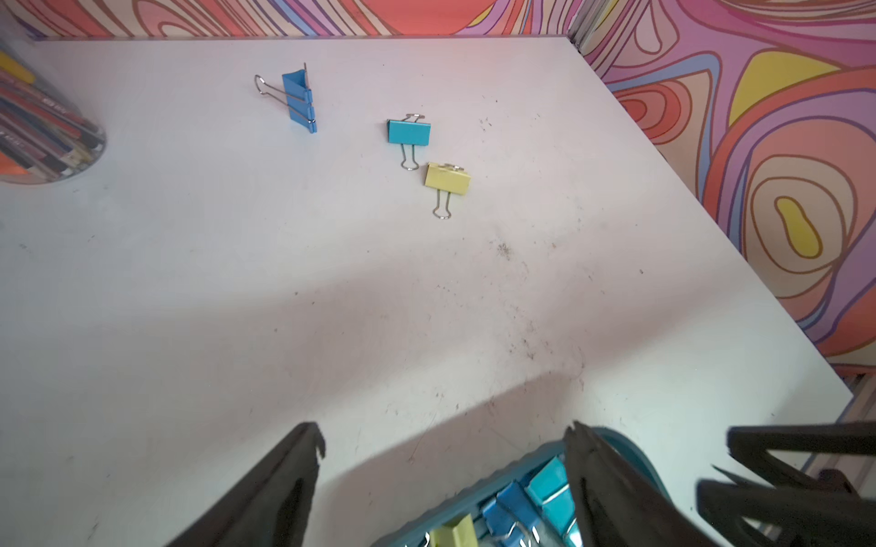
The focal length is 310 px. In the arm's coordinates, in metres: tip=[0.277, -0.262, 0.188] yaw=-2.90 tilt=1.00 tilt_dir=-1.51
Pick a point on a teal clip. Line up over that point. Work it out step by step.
Teal clip: at (408, 131)
Spot straight below the gripper: (382, 447)
Error right in the picture ≈ 0.002 m
Error up in the picture ≈ 0.316 m
Picture right, in the arm's axes = (cos(yaw), sin(yaw)) = (cos(-2.90), sin(-2.90)) = (-0.971, -0.239)
Picture up, in the arm's axes = (-sin(yaw), cos(yaw)) = (0.239, -0.971)
Move = error right * picture right + error up * picture up = 0.002 * (-0.971, -0.239) + 0.316 * (0.239, -0.971) = (0.074, -0.307) m
New position = tip + move = (0.277, -0.262) + (0.074, -0.307) = (0.351, -0.569) m
Length of the move = sqrt(0.074^2 + (-0.307)^2) = 0.316 m
Lined up before moving (within 0.02 m)? 0.316 >= 0.02, so no
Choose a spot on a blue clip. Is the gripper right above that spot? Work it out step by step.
Blue clip: at (298, 97)
Spot straight below the gripper: (382, 447)
Error right in the picture ≈ -0.120 m
Error up in the picture ≈ 0.307 m
Picture right, in the arm's axes = (cos(yaw), sin(yaw)) = (cos(-2.90), sin(-2.90)) = (-0.971, -0.239)
Picture up, in the arm's axes = (-sin(yaw), cos(yaw)) = (0.239, -0.971)
Move = error right * picture right + error up * picture up = -0.120 * (-0.971, -0.239) + 0.307 * (0.239, -0.971) = (0.190, -0.269) m
New position = tip + move = (0.277, -0.262) + (0.190, -0.269) = (0.467, -0.531) m
Length of the move = sqrt(0.190^2 + (-0.269)^2) = 0.329 m
Lined up (within 0.02 m)? 0.329 >= 0.02, so no
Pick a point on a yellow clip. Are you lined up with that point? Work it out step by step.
Yellow clip: at (447, 179)
Spot straight below the gripper: (382, 447)
Error right in the picture ≈ 0.051 m
Error up in the picture ≈ 0.256 m
Picture right, in the arm's axes = (cos(yaw), sin(yaw)) = (cos(-2.90), sin(-2.90)) = (-0.971, -0.239)
Picture up, in the arm's axes = (-sin(yaw), cos(yaw)) = (0.239, -0.971)
Move = error right * picture right + error up * picture up = 0.051 * (-0.971, -0.239) + 0.256 * (0.239, -0.971) = (0.012, -0.261) m
New position = tip + move = (0.277, -0.262) + (0.012, -0.261) = (0.289, -0.523) m
Length of the move = sqrt(0.012^2 + (-0.261)^2) = 0.261 m
Lined up (within 0.02 m)? 0.261 >= 0.02, so no
